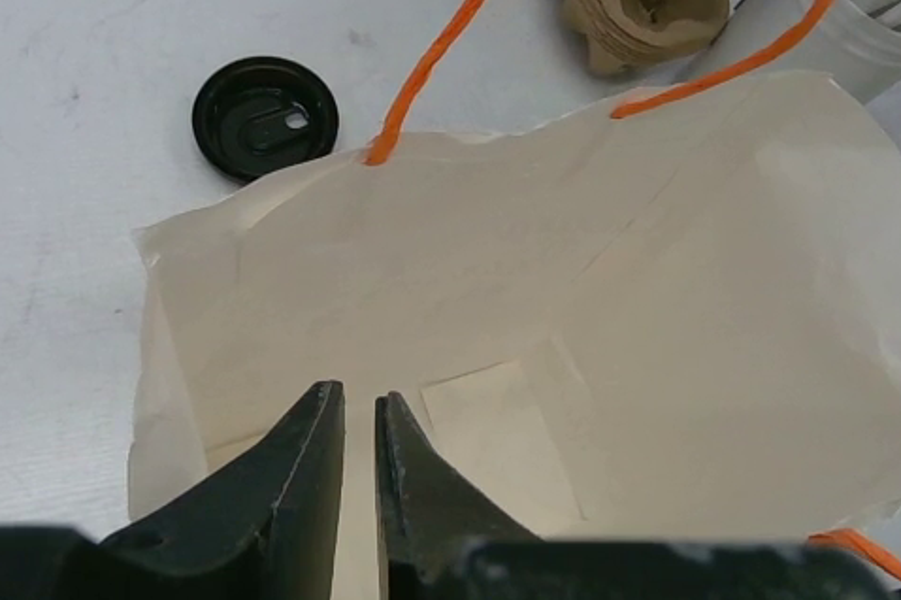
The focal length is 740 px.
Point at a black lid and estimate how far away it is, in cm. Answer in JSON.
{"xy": [266, 116], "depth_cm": 47.9}
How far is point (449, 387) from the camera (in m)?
0.43
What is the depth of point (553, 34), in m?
0.56
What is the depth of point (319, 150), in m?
0.46
